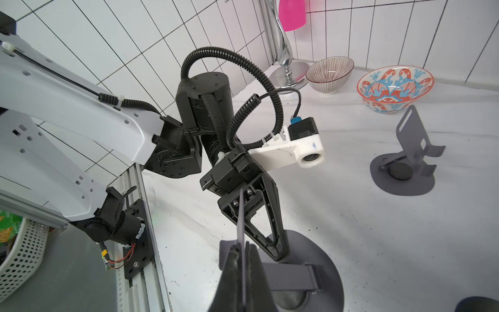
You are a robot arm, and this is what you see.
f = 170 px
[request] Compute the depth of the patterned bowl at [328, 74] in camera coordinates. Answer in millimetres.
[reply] About 519 millimetres.
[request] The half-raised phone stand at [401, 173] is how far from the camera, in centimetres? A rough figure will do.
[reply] Around 31 centimetres.
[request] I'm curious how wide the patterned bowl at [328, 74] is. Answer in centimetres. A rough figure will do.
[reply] 13 centimetres or so.
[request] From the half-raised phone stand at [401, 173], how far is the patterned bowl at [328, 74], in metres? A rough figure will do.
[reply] Straight line: 0.33 metres.
